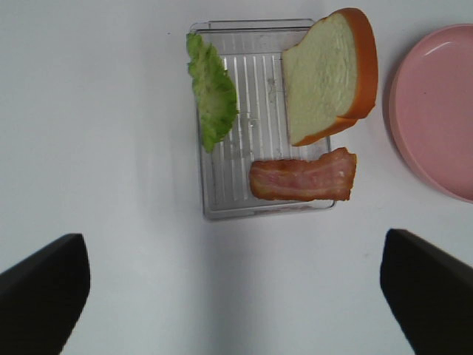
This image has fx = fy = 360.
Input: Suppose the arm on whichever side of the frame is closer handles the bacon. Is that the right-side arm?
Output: yes
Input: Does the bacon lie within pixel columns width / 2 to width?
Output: yes
